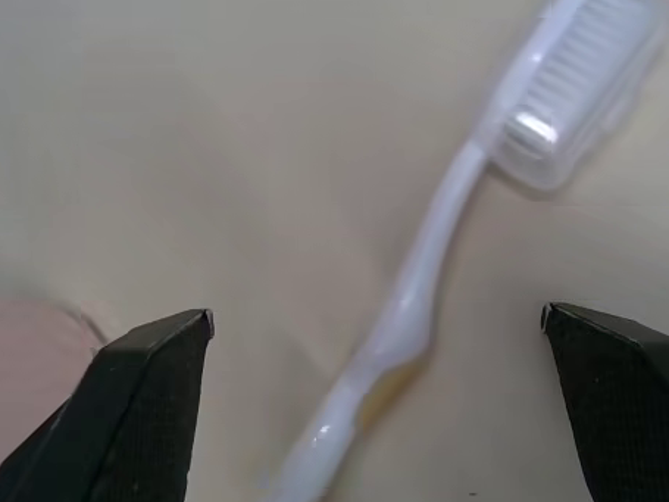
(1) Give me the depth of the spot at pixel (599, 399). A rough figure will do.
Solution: Somewhere near 0.08 metres.
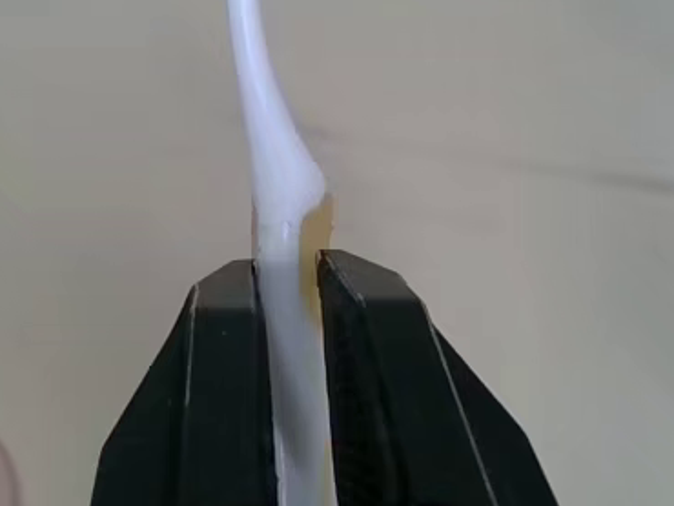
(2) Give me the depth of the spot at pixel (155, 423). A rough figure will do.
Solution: Somewhere near 0.06 metres.
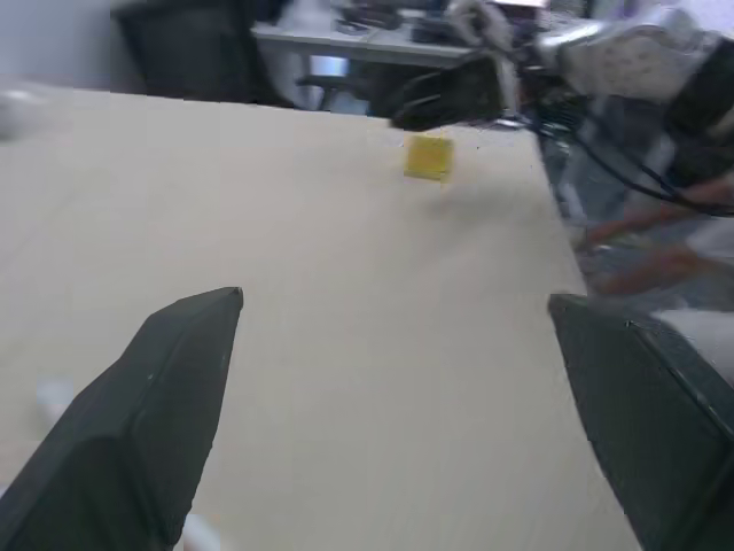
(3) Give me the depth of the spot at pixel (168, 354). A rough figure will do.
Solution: Somewhere near 0.07 metres.
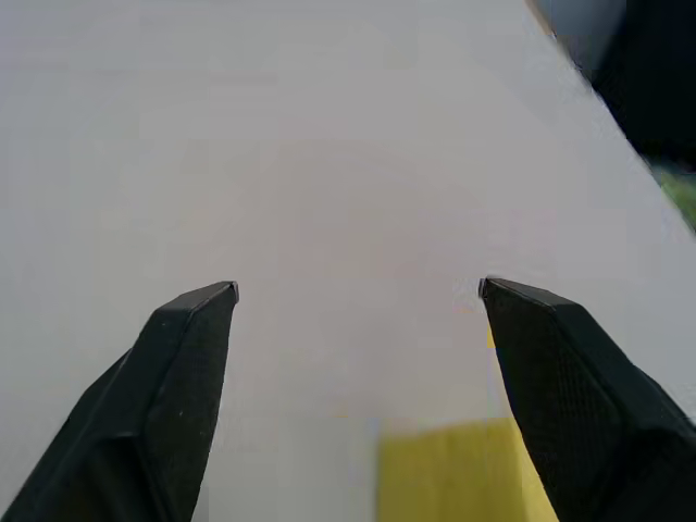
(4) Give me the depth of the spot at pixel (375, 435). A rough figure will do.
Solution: Somewhere near 0.13 metres.
